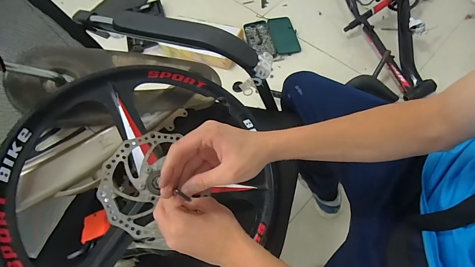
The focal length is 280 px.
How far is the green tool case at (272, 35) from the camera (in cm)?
135.4
